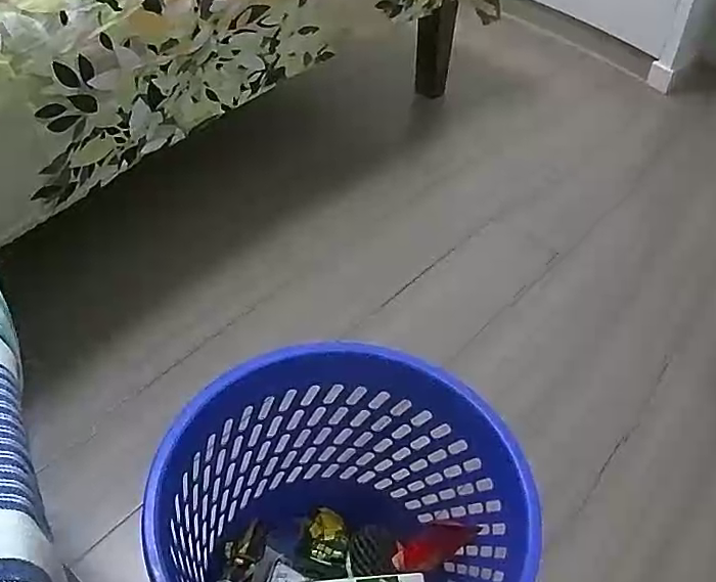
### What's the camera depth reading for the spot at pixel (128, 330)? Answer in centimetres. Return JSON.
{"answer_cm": 76.3}

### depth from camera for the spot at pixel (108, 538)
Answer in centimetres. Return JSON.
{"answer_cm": 57.4}

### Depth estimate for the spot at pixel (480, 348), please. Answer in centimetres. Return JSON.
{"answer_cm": 80.4}

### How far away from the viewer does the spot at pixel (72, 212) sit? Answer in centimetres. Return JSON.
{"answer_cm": 90.9}

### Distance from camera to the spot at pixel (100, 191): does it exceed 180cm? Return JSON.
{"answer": false}

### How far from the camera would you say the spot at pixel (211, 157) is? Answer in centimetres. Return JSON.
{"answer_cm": 103.6}

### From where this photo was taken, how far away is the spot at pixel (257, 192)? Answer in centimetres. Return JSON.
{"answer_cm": 97.8}

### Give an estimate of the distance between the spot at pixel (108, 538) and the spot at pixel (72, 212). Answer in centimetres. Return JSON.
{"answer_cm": 54.5}

